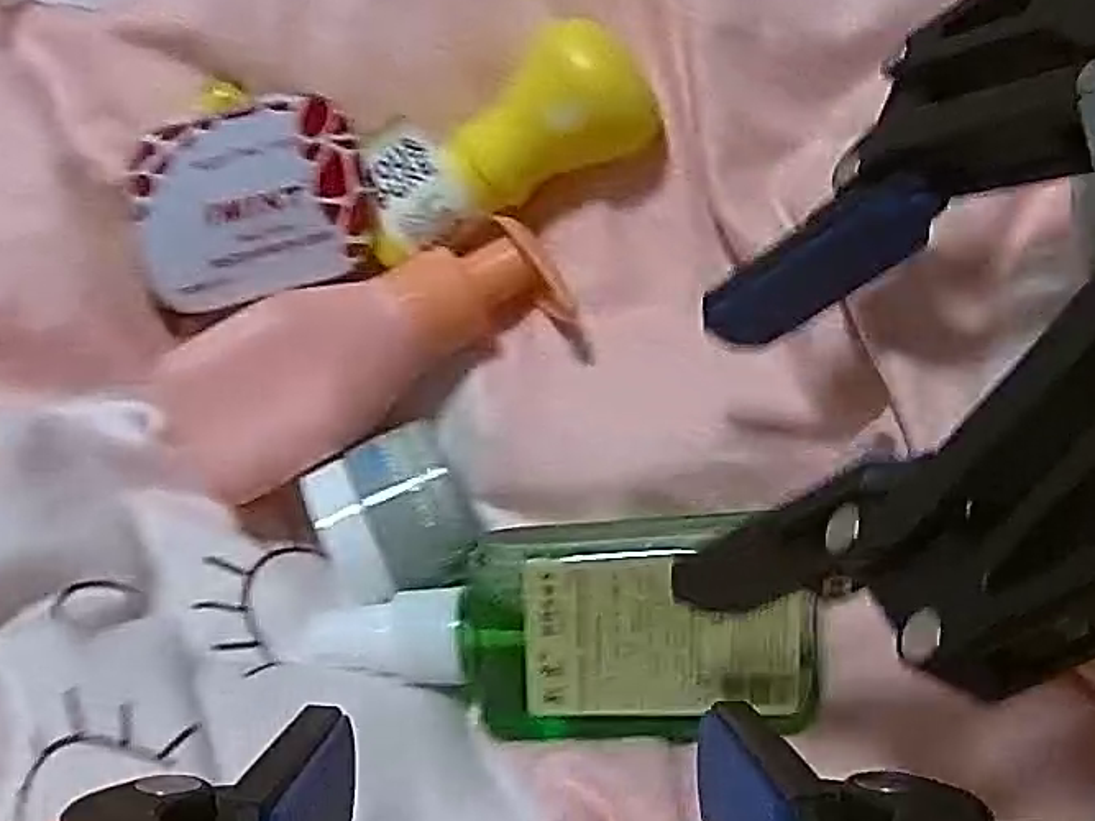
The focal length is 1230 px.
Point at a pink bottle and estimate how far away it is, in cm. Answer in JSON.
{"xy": [339, 357], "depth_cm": 28.8}
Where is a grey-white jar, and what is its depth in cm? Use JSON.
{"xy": [396, 504], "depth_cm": 27.8}
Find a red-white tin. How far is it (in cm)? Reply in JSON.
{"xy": [248, 225], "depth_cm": 28.8}
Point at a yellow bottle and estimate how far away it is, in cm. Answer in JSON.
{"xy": [544, 135], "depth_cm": 29.6}
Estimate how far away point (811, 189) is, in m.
0.287
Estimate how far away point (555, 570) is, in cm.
25.7
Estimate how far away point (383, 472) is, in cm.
28.2
